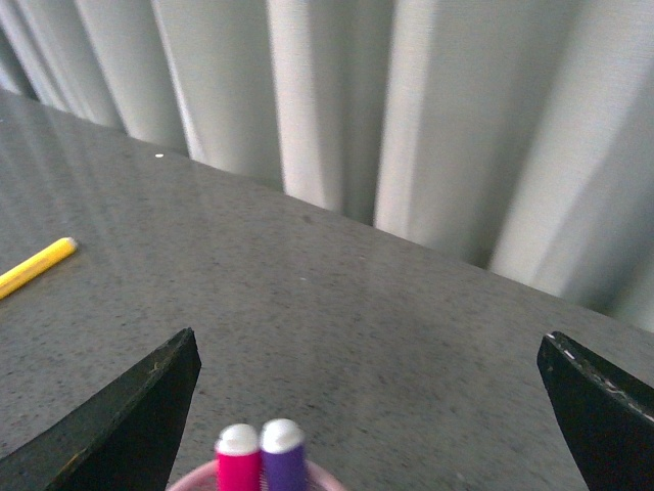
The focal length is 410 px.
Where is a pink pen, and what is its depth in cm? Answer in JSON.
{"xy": [238, 465], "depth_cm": 13.8}
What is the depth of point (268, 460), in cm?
13.8
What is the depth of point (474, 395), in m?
0.282
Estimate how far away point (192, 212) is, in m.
0.449
